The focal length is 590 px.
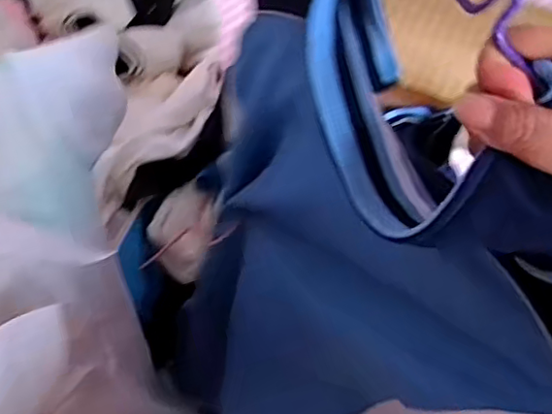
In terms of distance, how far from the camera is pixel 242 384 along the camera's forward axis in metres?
0.655

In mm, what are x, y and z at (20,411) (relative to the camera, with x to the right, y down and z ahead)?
(-138, 109, 321)

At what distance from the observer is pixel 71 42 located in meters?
0.483

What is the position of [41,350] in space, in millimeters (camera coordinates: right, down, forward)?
(-135, 81, 340)

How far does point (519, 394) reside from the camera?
1.113 feet

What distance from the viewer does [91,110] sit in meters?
0.526

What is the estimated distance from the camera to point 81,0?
0.974m

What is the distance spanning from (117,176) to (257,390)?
31.3 centimetres

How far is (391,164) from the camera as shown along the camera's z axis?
0.314 meters

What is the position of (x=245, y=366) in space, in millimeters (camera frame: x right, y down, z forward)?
(-34, 165, 642)

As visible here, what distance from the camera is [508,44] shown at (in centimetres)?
25.6

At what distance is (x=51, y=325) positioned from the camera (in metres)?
0.350

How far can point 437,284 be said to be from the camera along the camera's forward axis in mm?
360

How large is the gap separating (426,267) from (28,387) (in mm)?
236

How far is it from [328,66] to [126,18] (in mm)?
753
